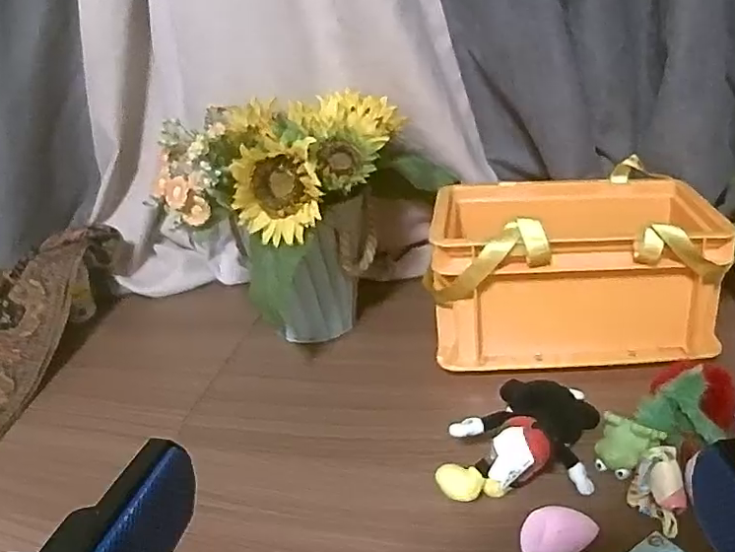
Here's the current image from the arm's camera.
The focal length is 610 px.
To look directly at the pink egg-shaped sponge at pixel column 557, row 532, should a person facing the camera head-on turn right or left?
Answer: Left.
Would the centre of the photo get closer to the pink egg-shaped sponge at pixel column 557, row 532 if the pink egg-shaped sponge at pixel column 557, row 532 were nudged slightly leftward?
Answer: Yes.
